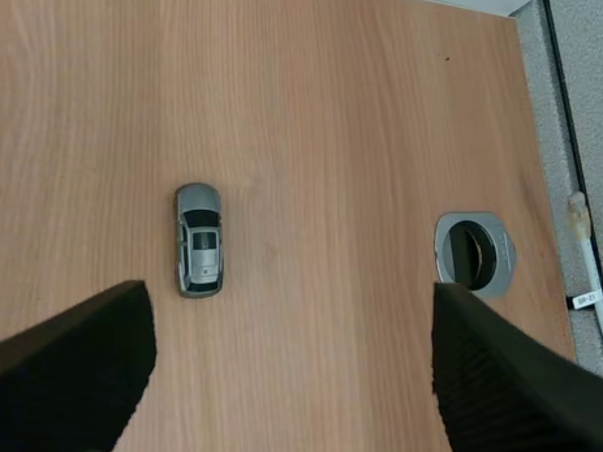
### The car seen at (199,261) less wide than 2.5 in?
Yes

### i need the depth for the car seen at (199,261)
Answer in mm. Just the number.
292

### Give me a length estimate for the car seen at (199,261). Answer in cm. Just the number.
7

